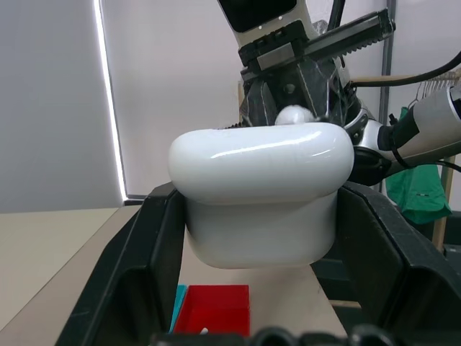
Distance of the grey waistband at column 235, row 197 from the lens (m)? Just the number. no grey waistband in this image
Depth estimate for the glossy case at column 261, row 190, please. (in m) Just the number. 0.08
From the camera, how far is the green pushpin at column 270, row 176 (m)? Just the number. not in this picture
